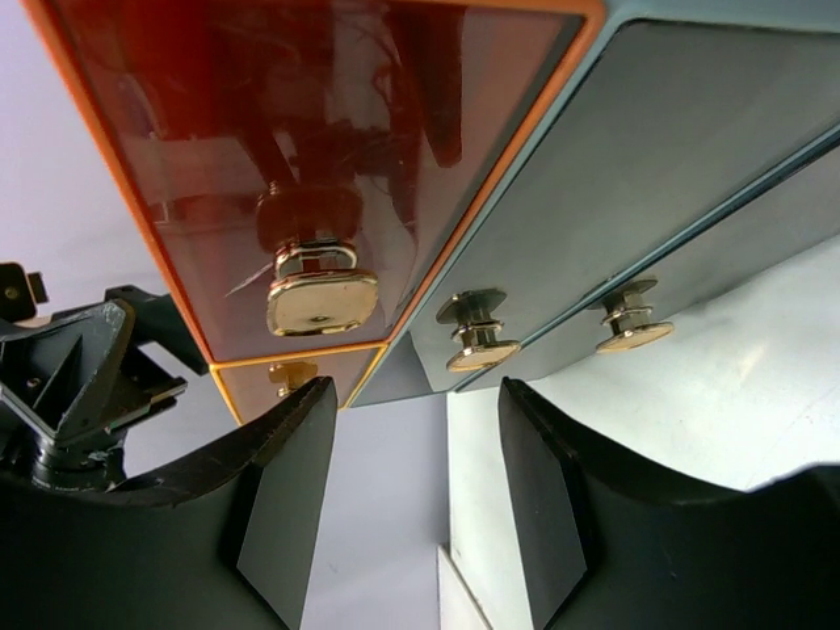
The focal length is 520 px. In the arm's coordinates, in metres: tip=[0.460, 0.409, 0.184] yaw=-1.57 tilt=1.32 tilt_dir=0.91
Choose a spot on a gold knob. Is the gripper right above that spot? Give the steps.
Gold knob: at (475, 339)
Going straight down, the gripper lands: right of the picture
Gap right in the picture: about -0.042 m
Gap up in the picture: about 0.000 m
Picture right, in the arm's axes = (cos(yaw), sin(yaw)) = (cos(-1.57), sin(-1.57)) = (0.001, -1.000)
Picture up, in the arm's axes = (-sin(yaw), cos(yaw)) = (1.000, 0.001)
Move = gap right * picture right + gap up * picture up = -0.042 * (0.001, -1.000) + 0.000 * (1.000, 0.001) = (0.000, 0.042) m
Target = tip + move = (0.460, 0.409) + (0.000, 0.042) = (0.460, 0.451) m
Length of the move = sqrt(0.000^2 + 0.042^2) = 0.042 m
Lined up (within 0.02 m)? 0.042 >= 0.02, so no
